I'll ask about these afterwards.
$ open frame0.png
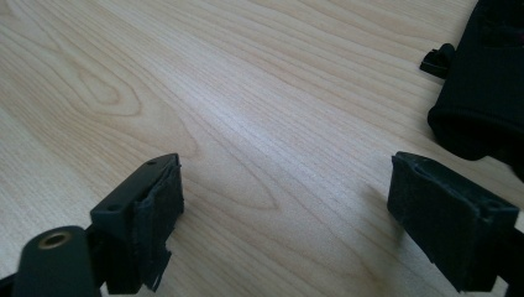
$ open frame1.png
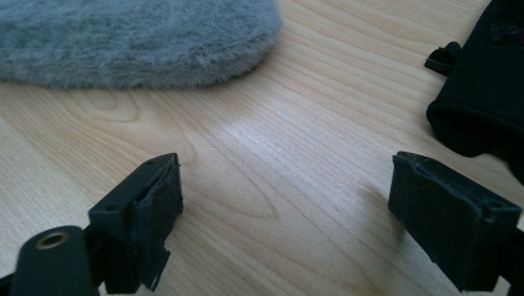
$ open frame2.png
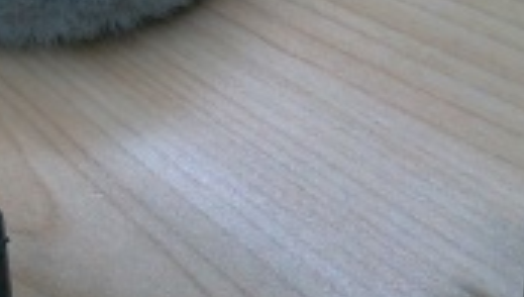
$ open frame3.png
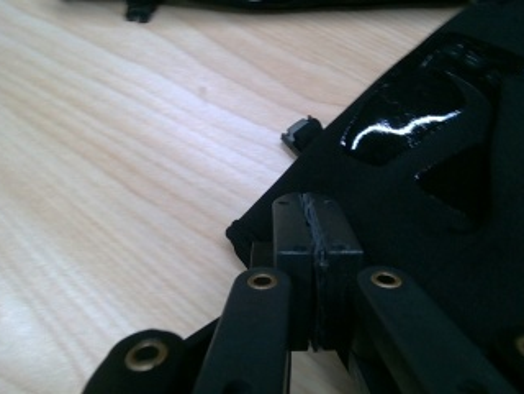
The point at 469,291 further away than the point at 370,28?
No
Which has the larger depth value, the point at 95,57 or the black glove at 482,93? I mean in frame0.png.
The point at 95,57
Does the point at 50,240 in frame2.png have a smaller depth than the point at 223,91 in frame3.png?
Yes
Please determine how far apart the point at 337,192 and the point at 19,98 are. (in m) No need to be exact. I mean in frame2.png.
Approx. 0.06 m
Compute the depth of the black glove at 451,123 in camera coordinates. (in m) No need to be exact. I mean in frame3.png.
Approx. 0.12 m
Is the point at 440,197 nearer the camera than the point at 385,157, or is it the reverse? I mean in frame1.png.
The point at 440,197
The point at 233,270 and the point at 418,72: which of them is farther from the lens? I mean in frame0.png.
The point at 418,72
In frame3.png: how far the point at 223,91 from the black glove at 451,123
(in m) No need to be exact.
Approx. 0.08 m
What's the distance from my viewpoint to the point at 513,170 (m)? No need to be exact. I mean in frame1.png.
Approx. 0.11 m
